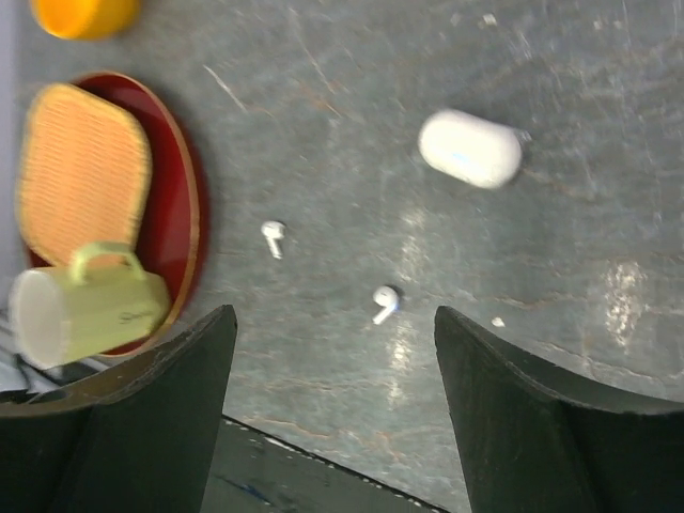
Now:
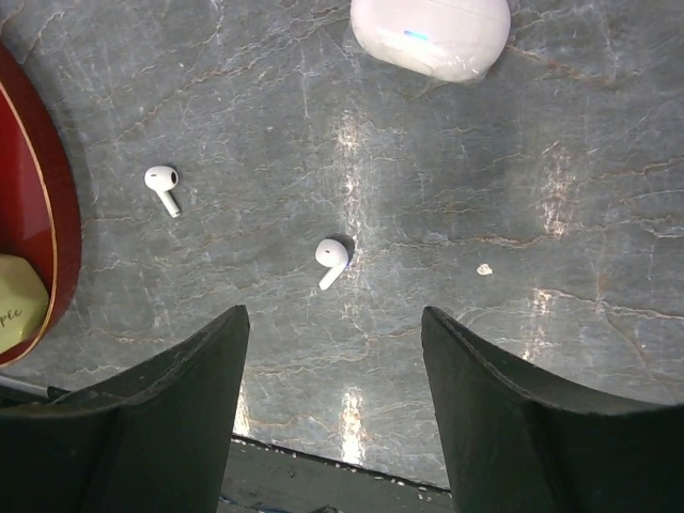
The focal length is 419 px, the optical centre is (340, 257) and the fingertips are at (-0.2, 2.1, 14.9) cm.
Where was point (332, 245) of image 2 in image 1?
[387, 290]
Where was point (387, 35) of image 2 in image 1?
[441, 154]
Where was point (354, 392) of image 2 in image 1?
[388, 413]
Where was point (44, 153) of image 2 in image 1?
[201, 204]
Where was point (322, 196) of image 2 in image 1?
[384, 255]
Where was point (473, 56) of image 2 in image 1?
[496, 173]
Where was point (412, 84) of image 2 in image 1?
[455, 187]
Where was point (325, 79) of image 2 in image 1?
[398, 177]
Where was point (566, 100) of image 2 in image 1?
[561, 208]
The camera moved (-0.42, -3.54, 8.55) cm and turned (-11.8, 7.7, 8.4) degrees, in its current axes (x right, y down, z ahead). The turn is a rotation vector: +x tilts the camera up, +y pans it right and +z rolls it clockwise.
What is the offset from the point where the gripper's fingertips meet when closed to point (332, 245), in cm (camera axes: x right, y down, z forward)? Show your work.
In image 1: (387, 290)
Lens distortion: small
With the camera's turn undone = (387, 290) rotated by (11.8, -7.7, -8.4) degrees = (329, 200)
Parallax in y = 200 - 245 = -45 px
Pixels from centre = 200 - 257 = -57 px
Depth = (focal length · move down - pixels from centre · move ahead) / parallax = (419 · (-3.54) - (-57) · 8.55) / (-45) = (-1483.26 - (-487.35)) / (-45) = -995.91 / (-45) = 22.1 cm
Right of the camera = (x - centre x) · depth / focal length = (332 - 340) · 22.1 / 419 = -0.4 cm
Down from the camera = (y - centre y) · depth / focal length = (245 - 257) · 22.1 / 419 = -0.6 cm
From the fingertips = (right, down, depth) - fingertips = (-0.4, -0.6, 22.1) - (-0.2, 2.1, 14.9) = (-0.2, -2.7, 7.2) cm
Between the fingers? no
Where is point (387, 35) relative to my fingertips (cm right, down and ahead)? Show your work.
In image 1: (441, 154)
Lens distortion: small
With the camera's turn undone = (441, 154) rotated by (11.8, -7.7, -8.4) degrees = (365, 49)
Parallax in x = 365 - 387 = -22 px
Pixels from centre = 365 - 340 = 25 px
Depth = (focal length · move right - pixels from centre · move ahead) / parallax = (419 · (-0.42) - 25 · 8.55) / (-22) = (-175.98 - 213.75) / (-22) = -389.73 / (-22) = 17.7 cm
Right of the camera = (x - centre x) · depth / focal length = (387 - 340) · 17.7 / 419 = 2.0 cm
Down from the camera = (y - centre y) · depth / focal length = (35 - 257) · 17.7 / 419 = -9.4 cm
From the fingertips = (right, down, depth) - fingertips = (2.0, -9.4, 17.7) - (-0.2, 2.1, 14.9) = (2.2, -11.5, 2.8) cm
Between the fingers? no
